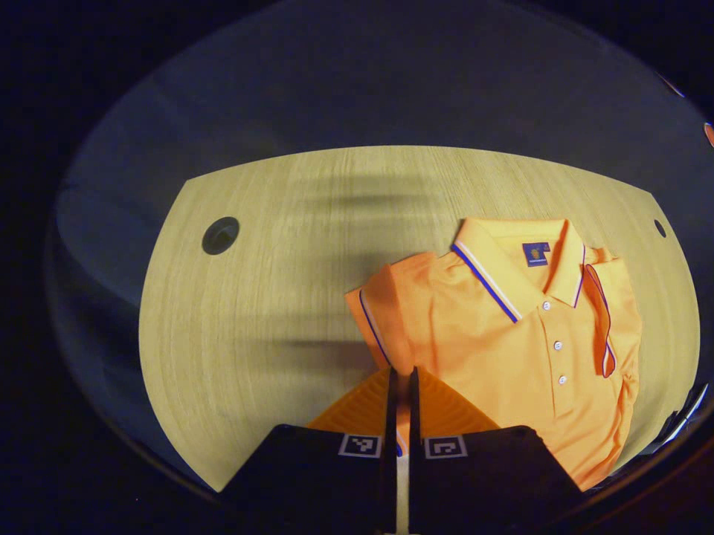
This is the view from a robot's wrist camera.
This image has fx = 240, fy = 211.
Taking depth into account, the spot at pixel <538, 427> and the spot at pixel <307, 403> are 22.3 cm apart.
The distance from the camera to the spot at pixel <538, 427> exceeds that to the spot at pixel <381, 444> by 6.6 cm.
The camera sees the spot at pixel <379, 238> at a depth of 23.9 cm.
In this image, the depth of the spot at pixel <307, 403> is roughly 17.7 cm.
